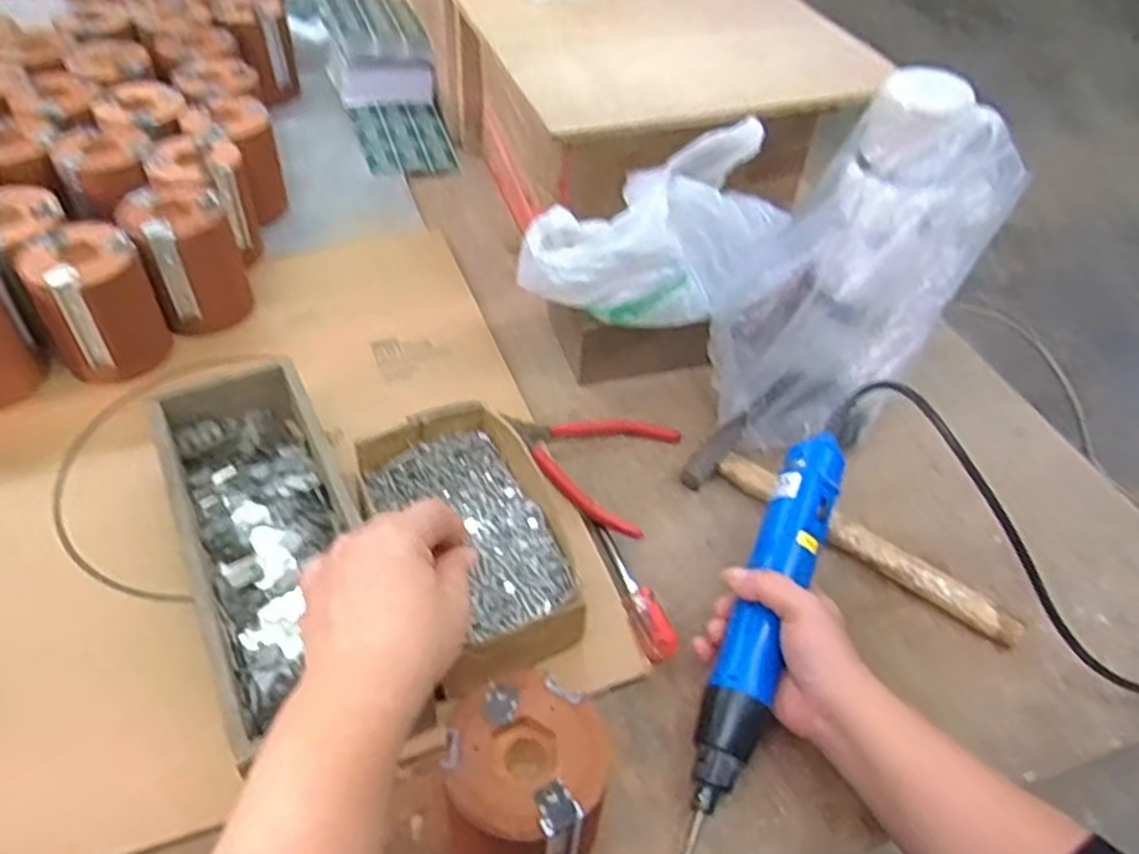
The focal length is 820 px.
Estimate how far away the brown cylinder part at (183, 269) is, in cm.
68.0
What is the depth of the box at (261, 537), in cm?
52.4
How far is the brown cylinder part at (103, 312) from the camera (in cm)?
63.5
